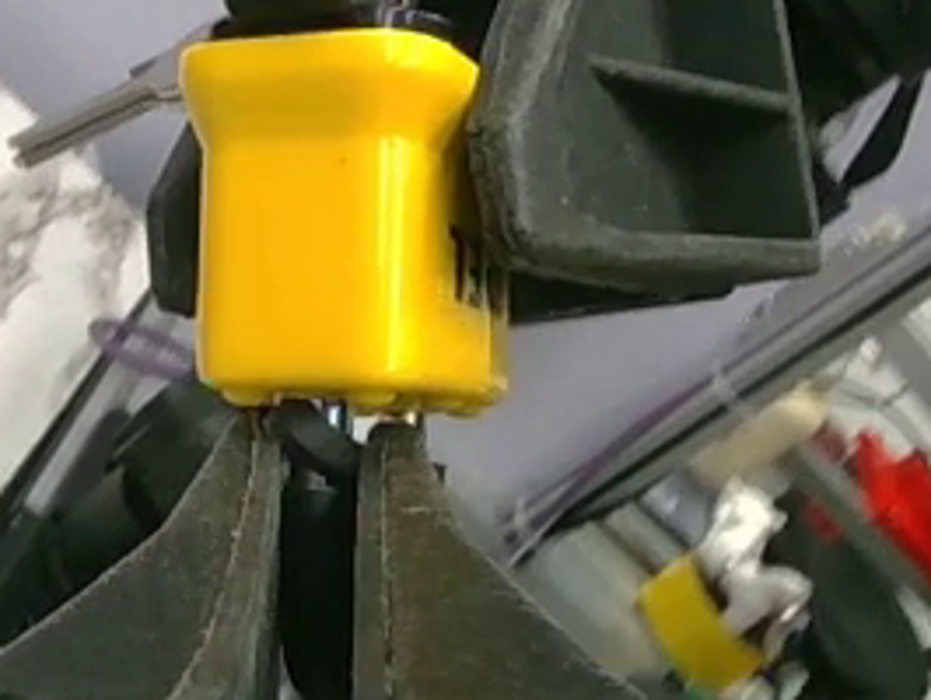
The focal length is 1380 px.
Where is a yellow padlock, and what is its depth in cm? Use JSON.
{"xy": [355, 292], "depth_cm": 13.4}
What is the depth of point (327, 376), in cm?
13.4
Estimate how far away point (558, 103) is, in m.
0.14
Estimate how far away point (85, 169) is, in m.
0.82
